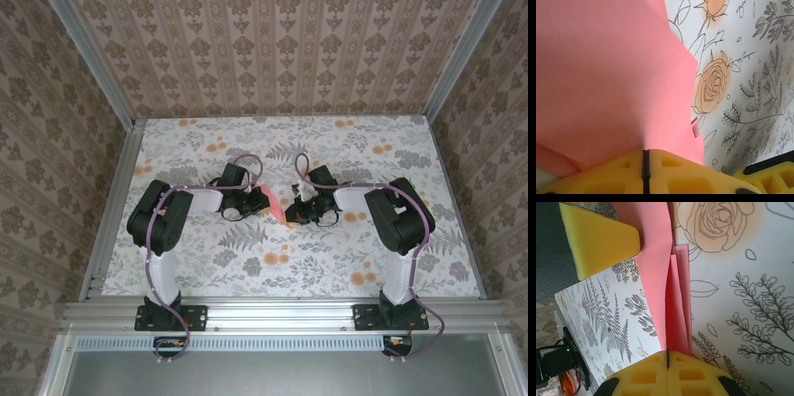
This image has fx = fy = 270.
Input: Say whether the pink paper at pixel x=549, y=29 is less than 5.2 inches from the pincer tips.
Output: Yes
